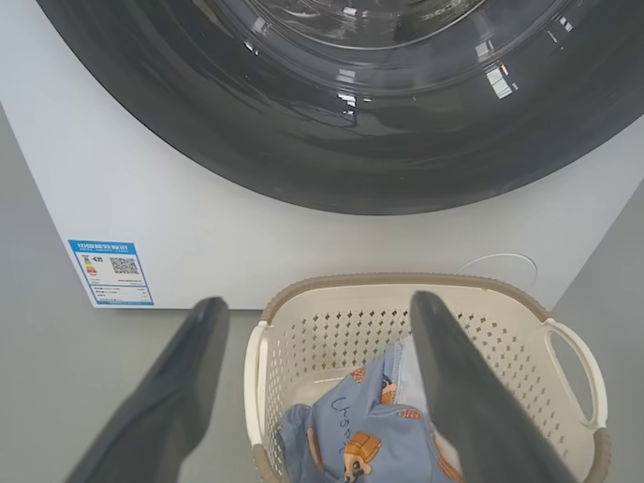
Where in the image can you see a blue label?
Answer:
column 109, row 272
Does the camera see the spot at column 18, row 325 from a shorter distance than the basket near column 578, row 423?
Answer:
No.
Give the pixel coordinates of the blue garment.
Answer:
column 361, row 450
